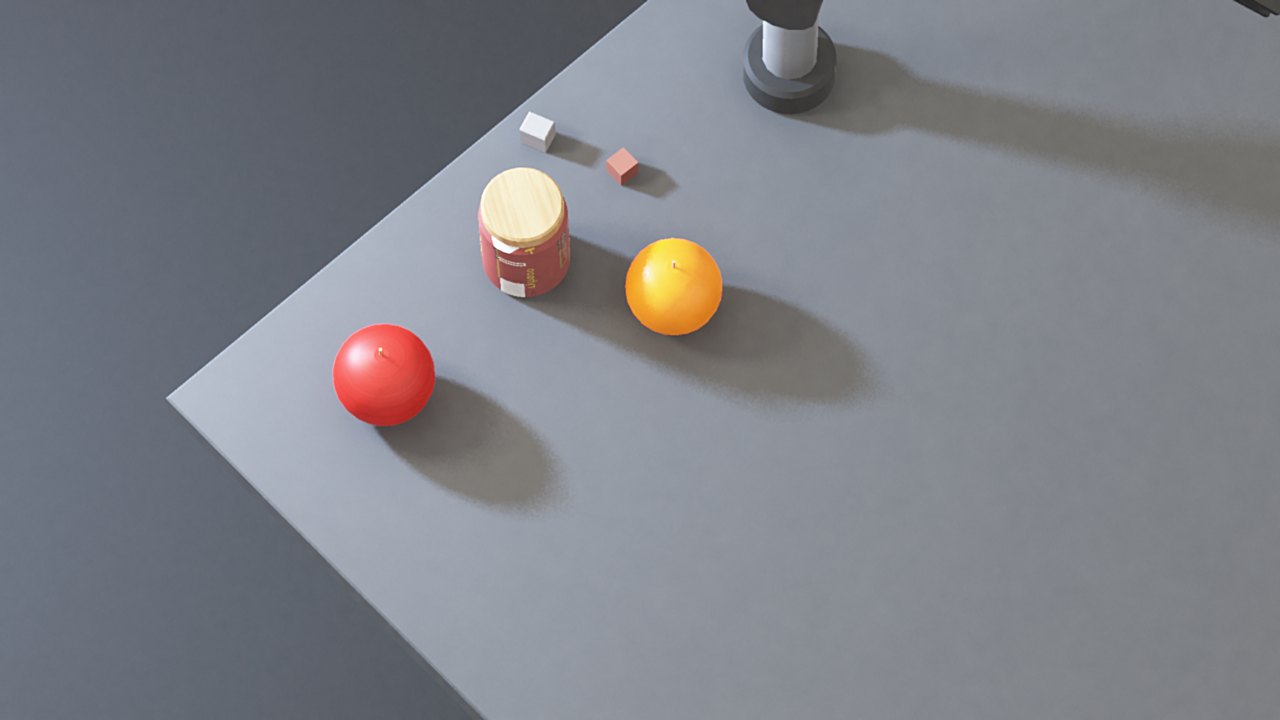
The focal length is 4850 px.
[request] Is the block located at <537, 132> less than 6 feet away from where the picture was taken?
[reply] no
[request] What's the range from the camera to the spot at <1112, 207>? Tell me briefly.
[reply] I'd estimate 13.1 feet.
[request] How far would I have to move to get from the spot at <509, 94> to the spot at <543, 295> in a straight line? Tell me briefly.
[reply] Straight line: 2.7 feet.
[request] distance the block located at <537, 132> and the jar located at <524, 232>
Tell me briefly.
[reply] Estimated: 0.5 feet.
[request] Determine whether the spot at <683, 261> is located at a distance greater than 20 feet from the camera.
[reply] no
